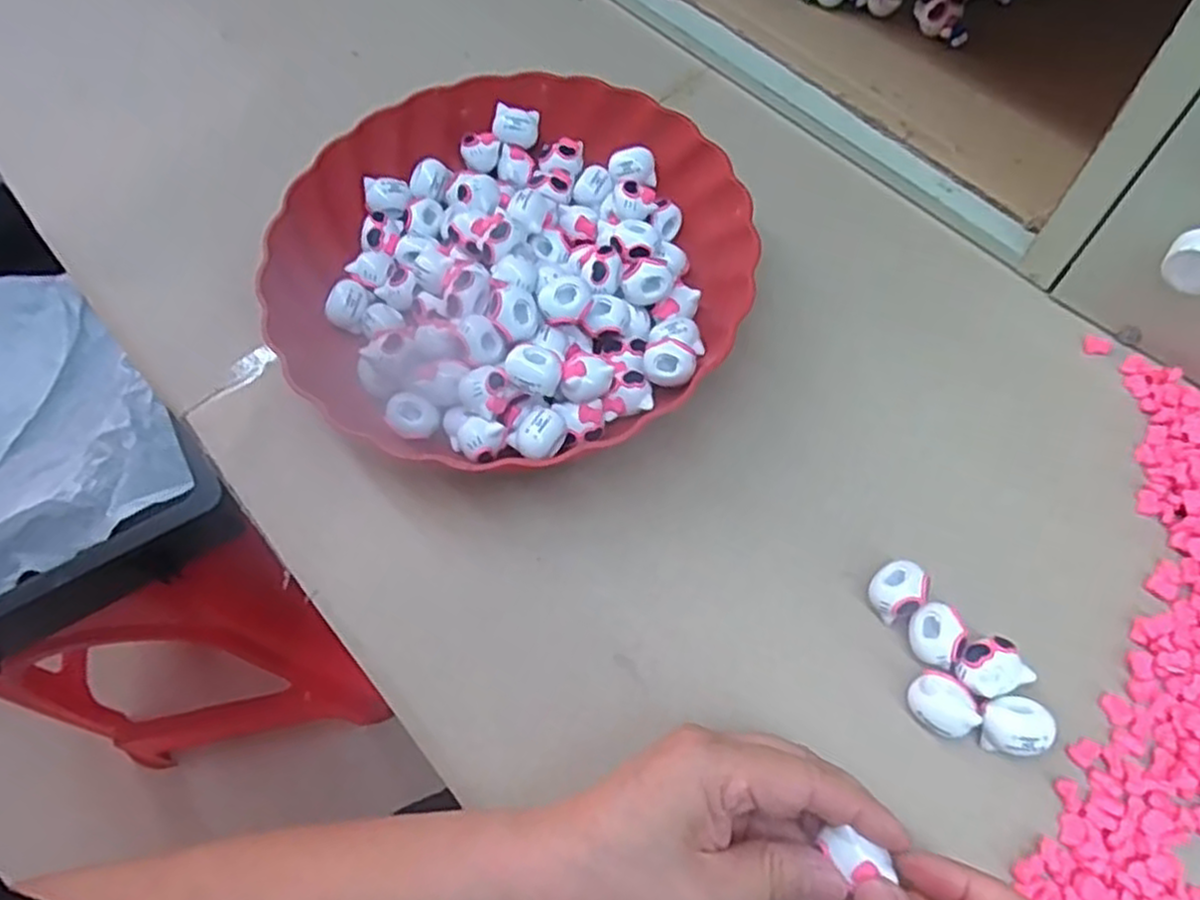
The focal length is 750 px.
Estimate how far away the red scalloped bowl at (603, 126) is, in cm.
39.5
